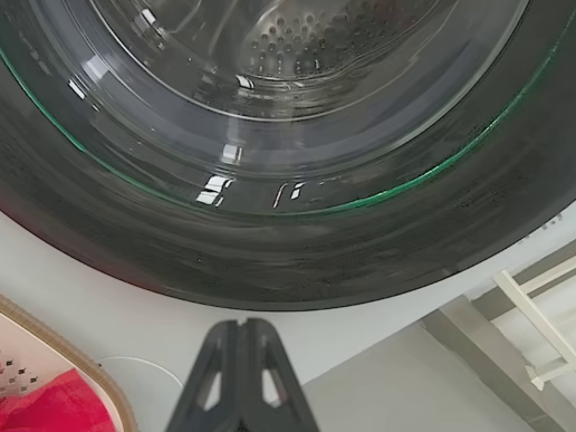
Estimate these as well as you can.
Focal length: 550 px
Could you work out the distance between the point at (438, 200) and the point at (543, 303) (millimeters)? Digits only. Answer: 1362
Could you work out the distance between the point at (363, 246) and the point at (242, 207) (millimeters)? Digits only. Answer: 96
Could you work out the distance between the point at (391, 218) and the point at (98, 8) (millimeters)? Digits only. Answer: 247
